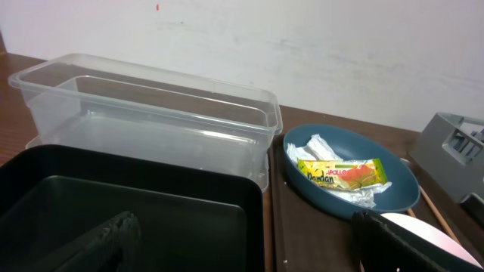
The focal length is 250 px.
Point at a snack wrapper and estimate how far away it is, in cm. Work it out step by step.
Pixel: (340, 174)
Endpoints: (342, 161), (342, 190)
Size in the image = 190 - 161 = 29 px
True size: about 4.6 cm
Distance from the camera = focal length * true size / size in the image = 250 * 4.6 / 29 = 39.7 cm
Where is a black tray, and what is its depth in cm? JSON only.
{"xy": [71, 186], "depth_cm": 29.1}
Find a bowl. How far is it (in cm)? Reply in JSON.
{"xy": [352, 146], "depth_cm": 44.1}
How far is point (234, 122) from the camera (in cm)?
28.5
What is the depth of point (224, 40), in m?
0.544
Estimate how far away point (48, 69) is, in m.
0.316
